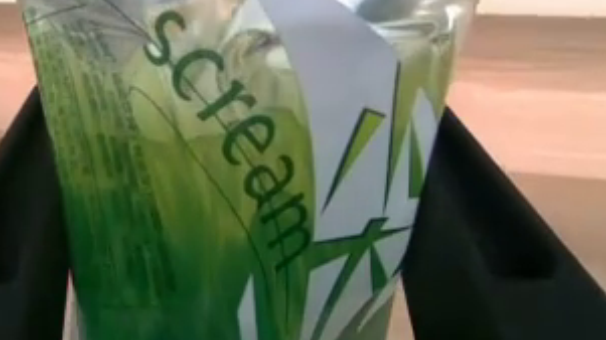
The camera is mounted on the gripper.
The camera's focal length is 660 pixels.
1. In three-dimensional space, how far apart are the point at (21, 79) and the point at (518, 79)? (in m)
0.466 m
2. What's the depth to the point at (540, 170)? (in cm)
61.4 cm
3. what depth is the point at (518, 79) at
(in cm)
59.4 cm
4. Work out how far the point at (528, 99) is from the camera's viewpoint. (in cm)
59.0 cm
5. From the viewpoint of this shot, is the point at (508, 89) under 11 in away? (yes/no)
no
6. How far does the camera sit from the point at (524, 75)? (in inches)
23.3 in
